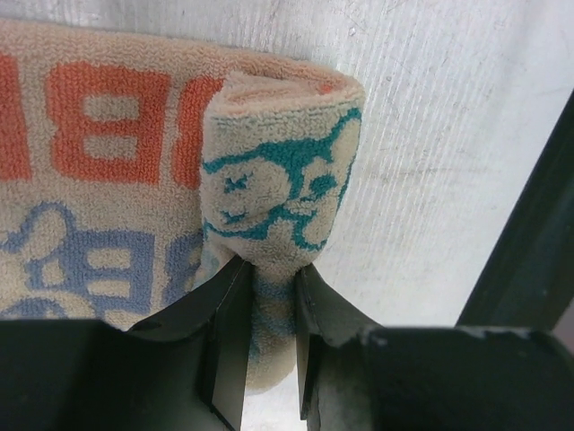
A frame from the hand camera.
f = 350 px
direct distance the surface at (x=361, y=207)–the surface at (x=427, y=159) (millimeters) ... 42
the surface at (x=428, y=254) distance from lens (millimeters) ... 216
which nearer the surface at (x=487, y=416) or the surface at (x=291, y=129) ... surface at (x=487, y=416)
